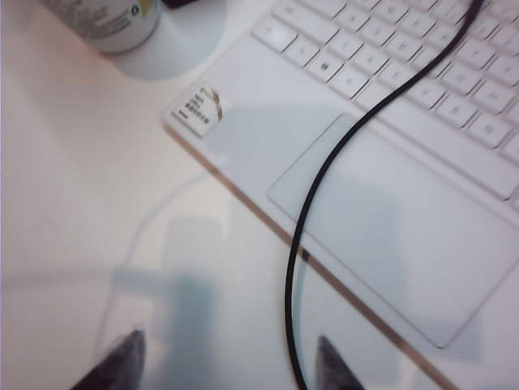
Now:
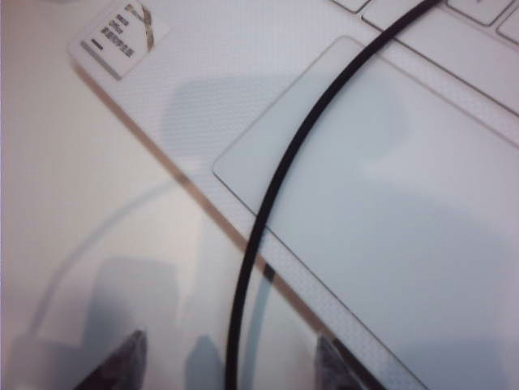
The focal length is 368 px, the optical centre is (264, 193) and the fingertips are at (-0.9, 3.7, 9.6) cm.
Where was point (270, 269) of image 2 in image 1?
[306, 253]
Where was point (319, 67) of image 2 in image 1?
[329, 133]
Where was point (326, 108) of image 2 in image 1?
[335, 158]
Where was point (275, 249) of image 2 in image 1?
[309, 242]
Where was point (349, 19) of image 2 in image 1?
[346, 103]
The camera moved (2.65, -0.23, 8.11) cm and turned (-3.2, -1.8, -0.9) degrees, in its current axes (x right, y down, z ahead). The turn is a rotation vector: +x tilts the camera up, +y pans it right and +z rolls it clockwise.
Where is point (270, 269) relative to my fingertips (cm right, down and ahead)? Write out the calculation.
In image 1: (306, 253)
Lens distortion: small
With the camera's turn undone = (306, 253) rotated by (3.2, 1.8, 0.9) degrees = (317, 233)
Disparity in x = 317 - 270 = 47 px
Pixels from centre = 317 - 264 = 53 px
Depth = (focal length × move right - pixels from centre × move ahead) / disparity = (368 × 2.65 - 53 × 8.11) / 47 = (975.2 - 429.83) / 47 = 545.37 / 47 = 11.6 cm
Right of the camera = (x - centre x) × depth / focal length = (270 - 264) × 11.6 / 368 = 0.2 cm
Down from the camera = (y - centre y) × depth / focal length = (269 - 193) × 11.6 / 368 = 2.4 cm
Offset = (right, down, depth) - fingertips = (0.2, 2.4, 11.6) - (-0.9, 3.7, 9.6) = (1.1, -1.3, 2.0) cm
Between the fingers? no
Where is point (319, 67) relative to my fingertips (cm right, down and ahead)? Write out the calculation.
In image 1: (329, 133)
Lens distortion: small
With the camera's turn undone = (329, 133) rotated by (3.2, 1.8, 0.9) degrees = (343, 112)
Disparity in y = 112 - 67 = 45 px
Pixels from centre = 112 - 193 = -81 px
Depth = (focal length × move down - pixels from centre × move ahead) / disparity = (368 × (-0.23) - (-81) × 8.11) / 45 = (-84.64 - (-656.91)) / 45 = 572.27 / 45 = 12.7 cm
Right of the camera = (x - centre x) × depth / focal length = (319 - 264) × 12.7 / 368 = 1.9 cm
Down from the camera = (y - centre y) × depth / focal length = (67 - 193) × 12.7 / 368 = -4.3 cm
Offset = (right, down, depth) - fingertips = (1.9, -4.3, 12.7) - (-0.9, 3.7, 9.6) = (2.8, -8.0, 3.1) cm
Between the fingers? no
